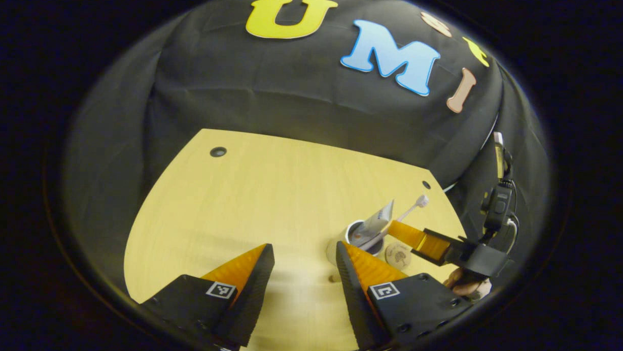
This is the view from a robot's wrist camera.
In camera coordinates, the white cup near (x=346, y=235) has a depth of 26.2 cm.
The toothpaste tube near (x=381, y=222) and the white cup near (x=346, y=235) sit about 6.8 cm from each other.
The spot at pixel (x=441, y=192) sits 65.7 cm from the camera.
